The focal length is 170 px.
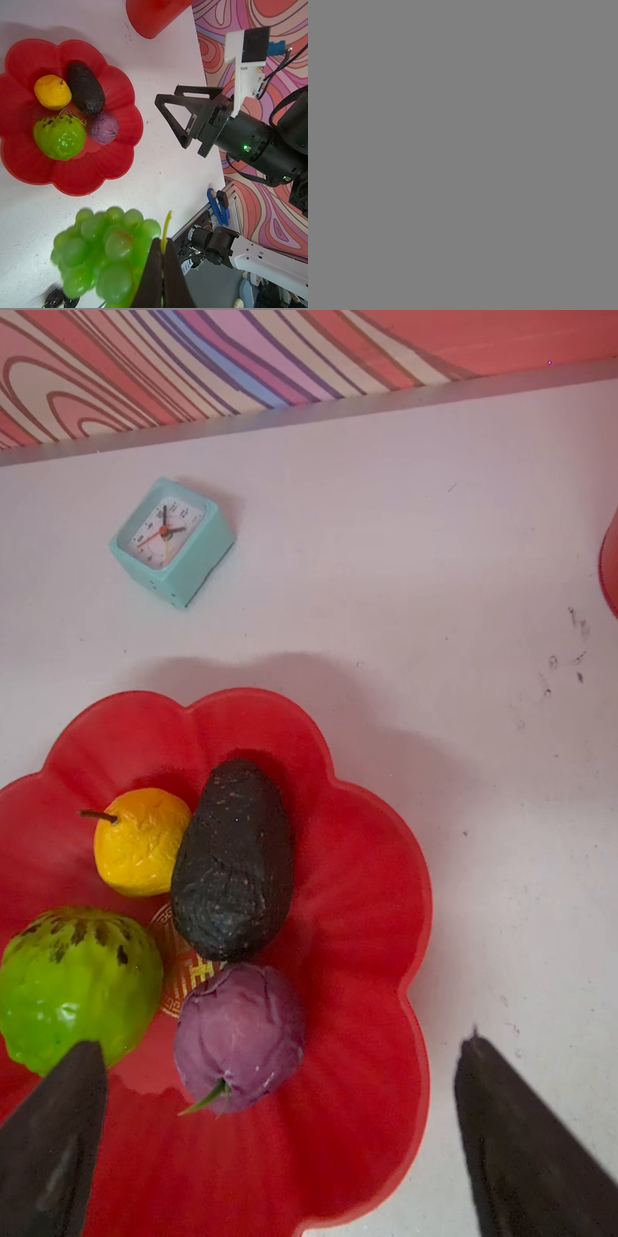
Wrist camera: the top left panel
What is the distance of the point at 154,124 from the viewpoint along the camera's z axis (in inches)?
18.74

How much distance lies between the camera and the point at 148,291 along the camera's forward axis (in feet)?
0.202

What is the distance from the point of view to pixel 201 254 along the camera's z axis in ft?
1.879

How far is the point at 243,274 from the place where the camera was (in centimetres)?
78.0

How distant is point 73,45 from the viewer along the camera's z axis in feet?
0.996

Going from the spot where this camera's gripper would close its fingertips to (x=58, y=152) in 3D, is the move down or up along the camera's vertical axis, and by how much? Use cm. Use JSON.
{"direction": "up", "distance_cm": 5.2}

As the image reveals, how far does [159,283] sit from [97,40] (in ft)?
1.437

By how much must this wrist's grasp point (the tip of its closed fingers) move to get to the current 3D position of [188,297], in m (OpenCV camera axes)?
(0.009, -0.004, -0.036)

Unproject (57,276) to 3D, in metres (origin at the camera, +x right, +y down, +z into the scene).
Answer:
(-0.177, 0.211, 0.329)

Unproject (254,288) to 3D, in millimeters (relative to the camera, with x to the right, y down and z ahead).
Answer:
(477, 591, 804)

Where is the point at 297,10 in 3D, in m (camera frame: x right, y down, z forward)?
(0.386, -0.358, 0.440)

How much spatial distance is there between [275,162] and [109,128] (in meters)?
0.275

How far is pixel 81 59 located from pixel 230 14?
1.749 feet

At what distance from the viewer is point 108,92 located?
376 millimetres

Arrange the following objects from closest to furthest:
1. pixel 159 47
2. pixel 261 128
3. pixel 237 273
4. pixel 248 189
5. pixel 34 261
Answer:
pixel 261 128 → pixel 34 261 → pixel 159 47 → pixel 248 189 → pixel 237 273

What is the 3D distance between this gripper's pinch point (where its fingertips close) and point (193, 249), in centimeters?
52.4

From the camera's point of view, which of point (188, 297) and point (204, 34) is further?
point (204, 34)

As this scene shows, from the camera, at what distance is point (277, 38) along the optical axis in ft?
1.605

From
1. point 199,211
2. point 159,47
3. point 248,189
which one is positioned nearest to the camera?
point 159,47

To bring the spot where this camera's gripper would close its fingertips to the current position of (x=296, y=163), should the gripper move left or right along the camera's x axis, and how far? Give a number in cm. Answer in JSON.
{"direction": "right", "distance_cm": 16.9}

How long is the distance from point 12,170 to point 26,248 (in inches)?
5.37

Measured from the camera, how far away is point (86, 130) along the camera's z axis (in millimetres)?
353

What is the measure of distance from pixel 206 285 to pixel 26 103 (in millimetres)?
721

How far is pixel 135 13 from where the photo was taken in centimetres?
40.9

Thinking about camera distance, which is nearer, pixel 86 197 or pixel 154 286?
pixel 154 286

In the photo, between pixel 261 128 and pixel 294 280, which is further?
pixel 294 280

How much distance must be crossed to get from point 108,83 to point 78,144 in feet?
0.482
